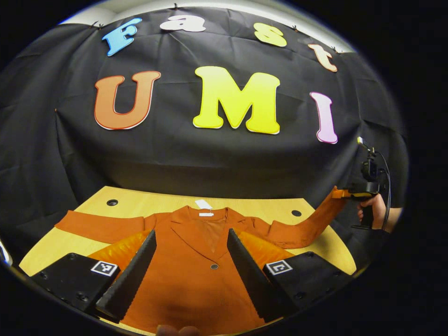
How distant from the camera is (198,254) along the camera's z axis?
29.2 centimetres

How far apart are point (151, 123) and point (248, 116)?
35.8 cm

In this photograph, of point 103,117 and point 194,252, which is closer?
point 194,252

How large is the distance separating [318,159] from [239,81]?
0.527 meters

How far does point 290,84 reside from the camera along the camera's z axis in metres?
0.500

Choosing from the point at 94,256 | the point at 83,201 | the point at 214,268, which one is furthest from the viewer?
the point at 83,201

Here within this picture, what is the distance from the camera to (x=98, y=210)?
0.404 metres

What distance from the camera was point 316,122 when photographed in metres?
0.565

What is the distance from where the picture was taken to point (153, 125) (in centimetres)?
48.2

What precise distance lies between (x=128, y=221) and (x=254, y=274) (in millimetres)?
469

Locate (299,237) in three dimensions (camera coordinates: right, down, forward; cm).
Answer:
(25.2, 24.1, 38.2)

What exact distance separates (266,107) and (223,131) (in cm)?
20.6

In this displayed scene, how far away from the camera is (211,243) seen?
13.05 inches

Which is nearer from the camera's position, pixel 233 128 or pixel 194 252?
pixel 194 252

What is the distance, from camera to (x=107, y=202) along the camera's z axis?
0.465 m

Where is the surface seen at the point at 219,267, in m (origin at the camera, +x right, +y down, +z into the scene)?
(0.004, 0.249, 0.266)

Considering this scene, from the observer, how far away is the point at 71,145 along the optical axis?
43.8 cm

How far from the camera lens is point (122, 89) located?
16.60 inches

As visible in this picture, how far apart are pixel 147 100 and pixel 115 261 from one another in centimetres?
57.8

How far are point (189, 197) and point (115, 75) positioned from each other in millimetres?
709

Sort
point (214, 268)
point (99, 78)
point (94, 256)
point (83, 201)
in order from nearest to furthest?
point (94, 256), point (214, 268), point (99, 78), point (83, 201)

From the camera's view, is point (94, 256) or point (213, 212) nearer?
point (94, 256)

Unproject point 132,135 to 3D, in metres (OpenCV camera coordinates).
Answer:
(-0.346, -0.148, 0.479)
